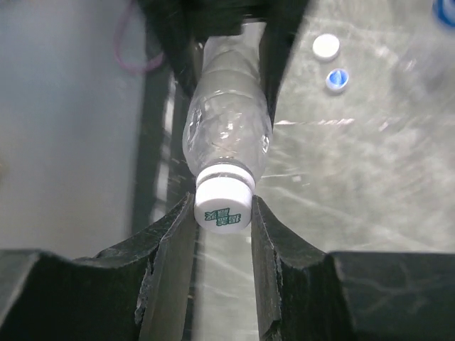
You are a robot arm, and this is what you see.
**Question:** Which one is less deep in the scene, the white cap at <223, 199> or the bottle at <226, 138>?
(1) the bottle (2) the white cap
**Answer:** 2

